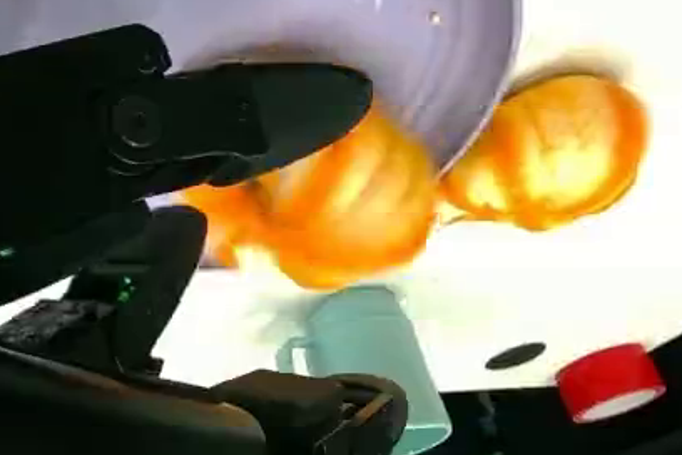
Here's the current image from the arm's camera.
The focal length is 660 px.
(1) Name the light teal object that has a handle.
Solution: A mug
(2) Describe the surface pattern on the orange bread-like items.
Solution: They have darker orange bands alternating with paler yellow areas.
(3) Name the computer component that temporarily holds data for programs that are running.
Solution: RAM
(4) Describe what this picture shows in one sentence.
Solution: A black robotic gripper reaches over a bright white surface holding orange bread-like items, a pale purple dish, a light teal mug and a red roll of tape.
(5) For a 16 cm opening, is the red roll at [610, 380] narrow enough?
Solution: yes
